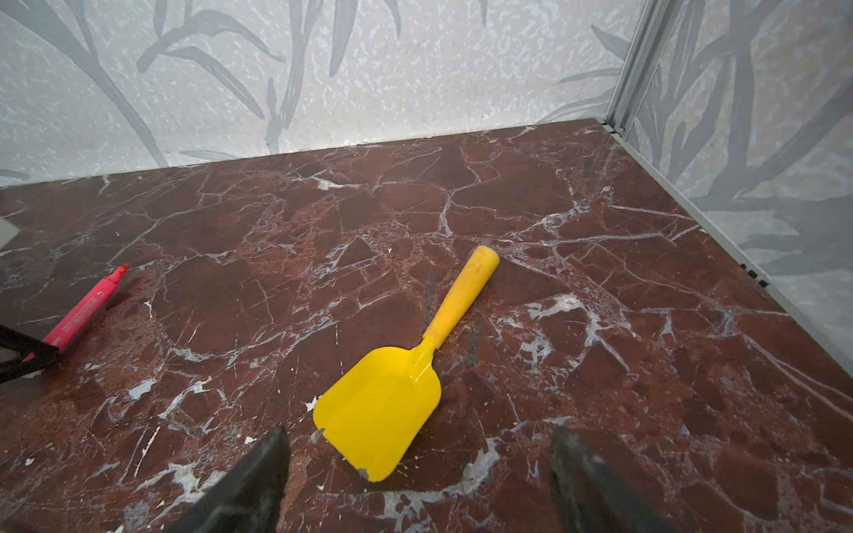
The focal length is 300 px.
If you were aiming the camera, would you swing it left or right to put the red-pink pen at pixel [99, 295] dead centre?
Left.
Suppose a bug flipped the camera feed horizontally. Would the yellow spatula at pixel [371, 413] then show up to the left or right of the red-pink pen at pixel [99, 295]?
Left.
